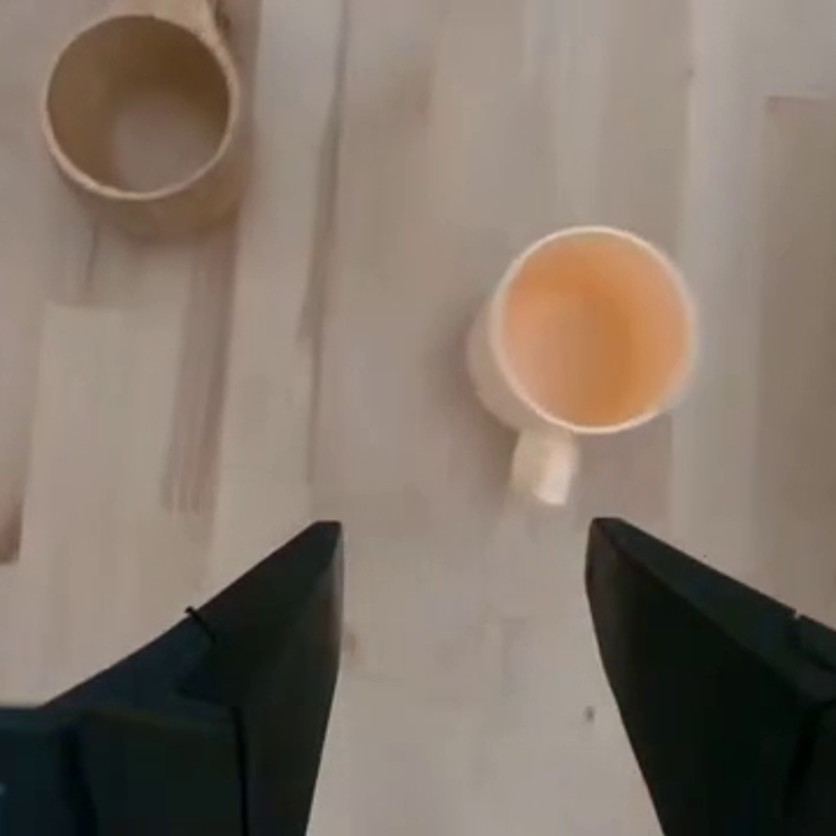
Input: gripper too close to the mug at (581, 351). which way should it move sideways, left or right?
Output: Left
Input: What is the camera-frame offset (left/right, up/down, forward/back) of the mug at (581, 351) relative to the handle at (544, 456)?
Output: 3.2 cm right, 5.0 cm up and 6.4 cm forward
